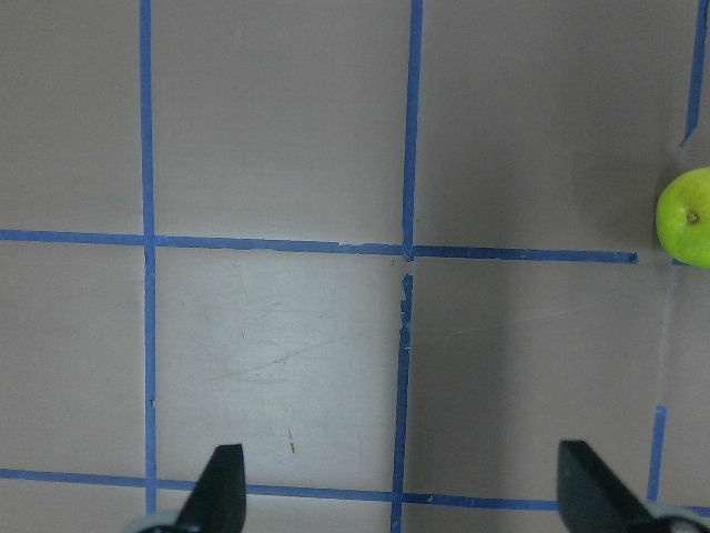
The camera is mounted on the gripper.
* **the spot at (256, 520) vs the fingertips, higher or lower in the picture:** lower
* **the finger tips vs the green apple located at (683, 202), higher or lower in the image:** lower
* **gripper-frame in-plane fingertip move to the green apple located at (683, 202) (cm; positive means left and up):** [-24.9, 8.1]
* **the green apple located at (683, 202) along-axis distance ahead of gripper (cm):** 26.7
